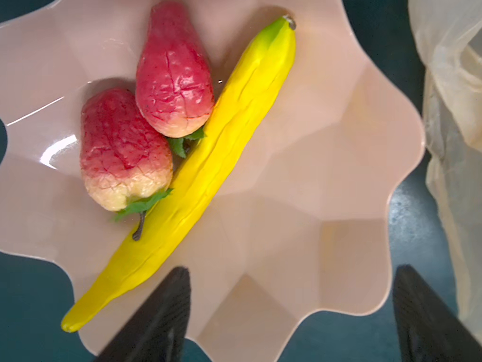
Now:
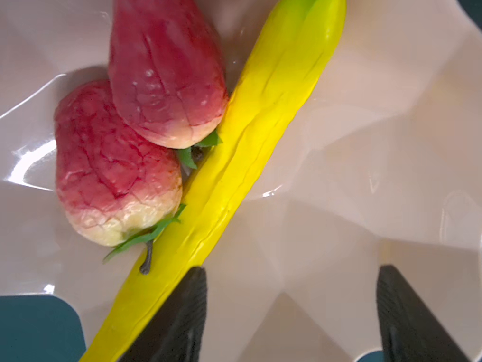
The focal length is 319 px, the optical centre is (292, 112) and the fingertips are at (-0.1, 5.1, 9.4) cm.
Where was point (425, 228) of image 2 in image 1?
[350, 209]
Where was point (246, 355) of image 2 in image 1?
[212, 324]
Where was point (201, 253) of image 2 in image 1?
[183, 229]
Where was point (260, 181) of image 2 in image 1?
[233, 172]
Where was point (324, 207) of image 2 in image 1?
[281, 200]
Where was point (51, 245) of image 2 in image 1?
[59, 218]
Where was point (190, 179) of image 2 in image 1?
[179, 167]
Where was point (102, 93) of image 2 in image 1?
[121, 96]
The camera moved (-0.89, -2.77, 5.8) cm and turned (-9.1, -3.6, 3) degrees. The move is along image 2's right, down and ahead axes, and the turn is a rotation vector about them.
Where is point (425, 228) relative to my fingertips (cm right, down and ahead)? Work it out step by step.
Same point in image 1: (350, 209)
Lens distortion: small
Without the rotation = (350, 209) rotated by (9.1, 3.6, -3) degrees = (372, 153)
Shift in y = 153 - 228 = -75 px
Pixels from centre = 153 - 112 = 41 px
Depth = (focal length * move down - pixels from centre * move ahead) / shift = (319 * (-2.77) - 41 * 5.8) / (-75) = (-883.63 - 237.8) / (-75) = -1121.43 / (-75) = 15.0 cm
Right of the camera: about 6.2 cm
Down from the camera: about 5.1 cm
From the fingertips = (right, down, depth) - fingertips = (6.2, 5.1, 15.0) - (-0.1, 5.1, 9.4) = (6.3, 0.0, 5.6) cm
If I closed now, would that point be between the fingertips? no
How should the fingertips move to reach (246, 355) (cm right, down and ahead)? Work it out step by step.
Same point in image 1: (212, 324)
Lens distortion: small
Without the rotation = (212, 324) rotated by (9.1, 3.6, -3) degrees = (248, 258)
Shift in y = 258 - 355 = -97 px
Pixels from centre = 258 - 112 = 146 px
Depth = (focal length * move down - pixels from centre * move ahead) / shift = (319 * (-2.77) - 146 * 5.8) / (-97) = (-883.63 - 846.8) / (-97) = -1730.43 / (-97) = 17.8 cm
Right of the camera: about -2.5 cm
Down from the camera: about 12.7 cm
From the fingertips = (right, down, depth) - fingertips = (-2.5, 12.7, 17.8) - (-0.1, 5.1, 9.4) = (-2.4, 7.6, 8.4) cm
If I closed now, would that point be between the fingertips? no
